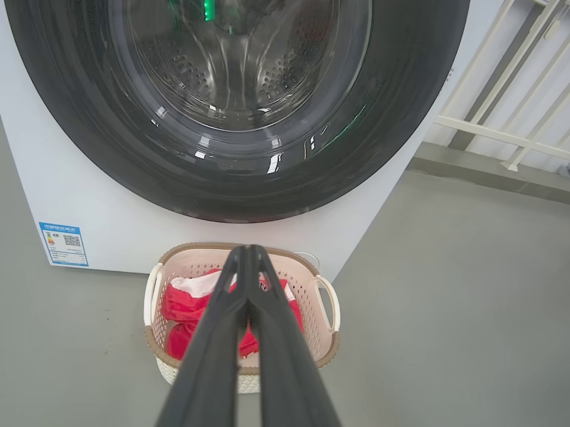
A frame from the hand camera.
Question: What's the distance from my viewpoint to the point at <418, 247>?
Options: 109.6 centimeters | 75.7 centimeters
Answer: 109.6 centimeters

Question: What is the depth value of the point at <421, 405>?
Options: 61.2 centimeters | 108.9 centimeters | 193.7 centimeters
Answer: 61.2 centimeters

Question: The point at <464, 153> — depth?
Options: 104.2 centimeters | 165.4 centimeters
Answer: 165.4 centimeters

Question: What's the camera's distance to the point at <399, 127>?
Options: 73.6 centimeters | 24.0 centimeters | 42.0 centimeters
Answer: 42.0 centimeters

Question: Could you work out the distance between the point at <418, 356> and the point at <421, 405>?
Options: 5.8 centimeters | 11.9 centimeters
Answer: 11.9 centimeters

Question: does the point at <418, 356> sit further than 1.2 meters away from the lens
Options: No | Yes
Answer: No

